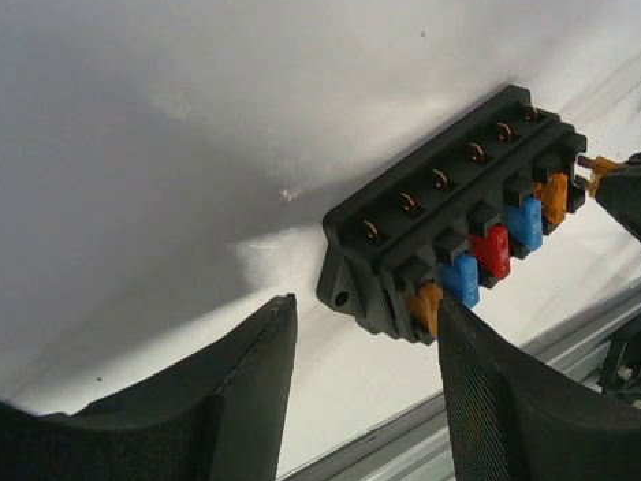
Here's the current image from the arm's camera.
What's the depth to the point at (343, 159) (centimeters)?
16.1 centimeters.
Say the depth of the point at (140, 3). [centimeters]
Depth: 11.2 centimeters.
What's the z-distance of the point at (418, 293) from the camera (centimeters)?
It's about 15.1 centimeters away.
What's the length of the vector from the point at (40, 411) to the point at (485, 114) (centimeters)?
The distance is about 15.8 centimeters.
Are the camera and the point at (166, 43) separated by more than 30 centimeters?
no
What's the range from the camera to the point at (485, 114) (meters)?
0.181 meters, roughly.
